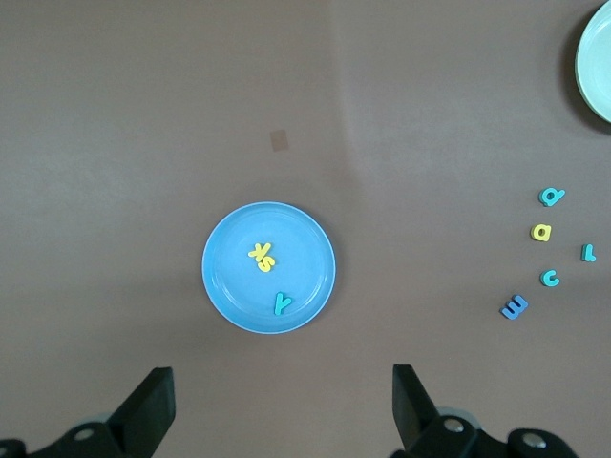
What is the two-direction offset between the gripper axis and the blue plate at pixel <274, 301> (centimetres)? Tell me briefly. Go 4.3 cm to the left and 7.7 cm down.
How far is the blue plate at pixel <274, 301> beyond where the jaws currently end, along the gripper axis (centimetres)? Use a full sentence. The axial distance from the jaws to the blue plate at pixel <274, 301> is 39.8 cm.
